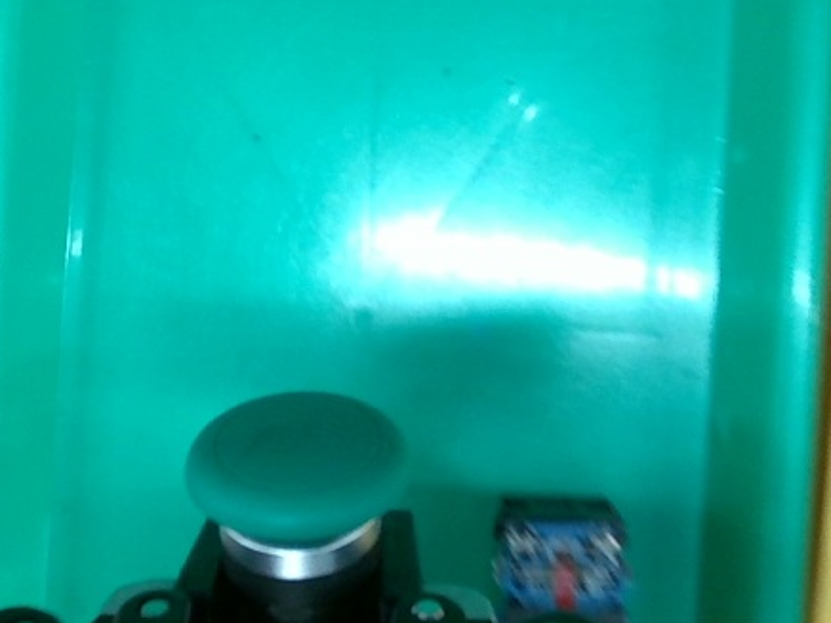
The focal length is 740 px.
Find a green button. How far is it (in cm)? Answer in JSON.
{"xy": [292, 467], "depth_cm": 13.1}
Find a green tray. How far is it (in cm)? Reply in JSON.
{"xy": [437, 124], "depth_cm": 23.4}
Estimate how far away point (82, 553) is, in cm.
25.4
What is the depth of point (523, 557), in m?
0.199
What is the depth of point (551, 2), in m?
0.229
